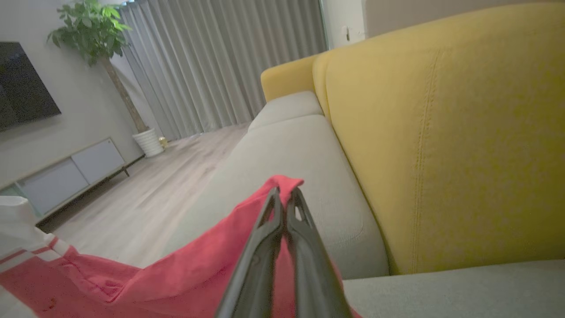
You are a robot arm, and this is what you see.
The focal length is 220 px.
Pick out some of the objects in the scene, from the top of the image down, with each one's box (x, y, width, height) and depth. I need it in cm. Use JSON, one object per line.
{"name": "gray curtain", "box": [121, 0, 205, 140], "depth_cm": 336.1}
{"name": "potted green plant", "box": [47, 0, 116, 157], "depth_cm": 256.3}
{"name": "yellow and gray sofa", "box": [168, 3, 397, 314], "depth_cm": 31.1}
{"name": "white tv cabinet", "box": [11, 138, 118, 84], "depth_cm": 178.2}

